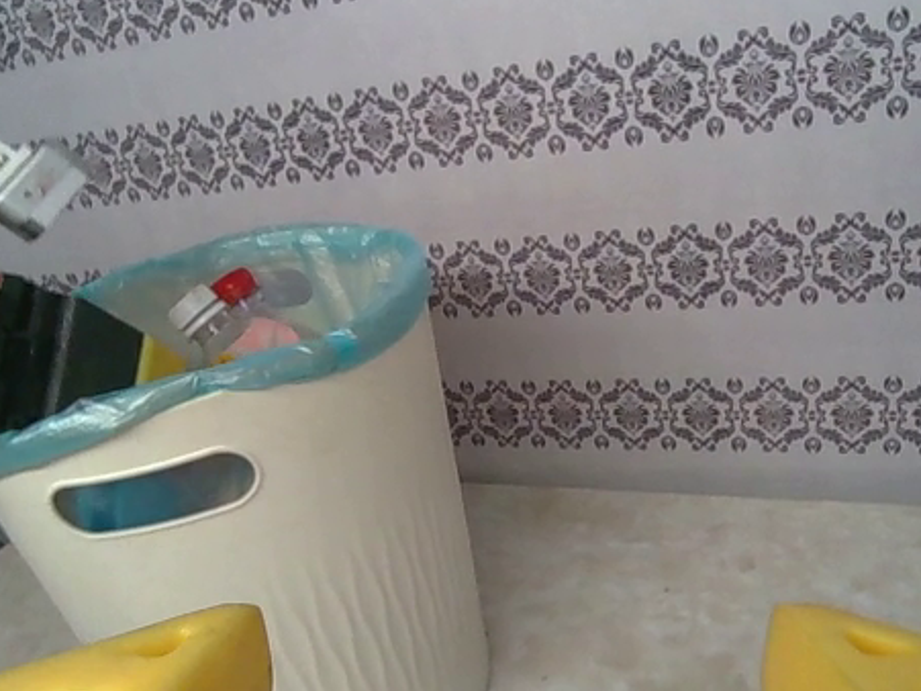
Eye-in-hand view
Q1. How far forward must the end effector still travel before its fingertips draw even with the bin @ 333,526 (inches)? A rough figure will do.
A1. That'd be 9 in.

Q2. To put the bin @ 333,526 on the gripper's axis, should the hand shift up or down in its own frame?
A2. You'd move down.

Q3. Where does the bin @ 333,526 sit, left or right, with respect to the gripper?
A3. Left, judging by the image.

